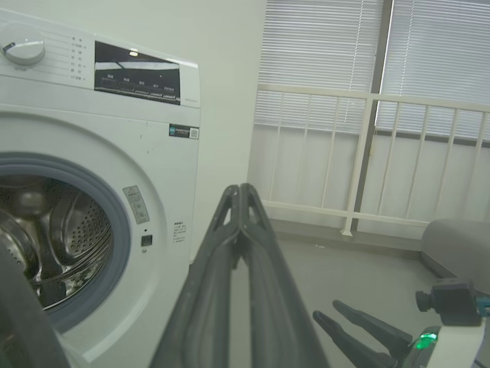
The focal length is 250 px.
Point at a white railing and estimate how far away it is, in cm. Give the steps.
Pixel: (370, 97)
Edge pixels: (404, 224), (416, 97)
Apparent size = sqrt((416 - 404)^2 + (224 - 97)^2) = 128 px
Real size: about 82.6 cm
Depth = focal length * real size / apparent size = 250 * 82.6 / 128 = 161.3 cm
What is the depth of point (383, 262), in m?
1.492
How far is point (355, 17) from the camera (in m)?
1.548
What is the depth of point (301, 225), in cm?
181.5
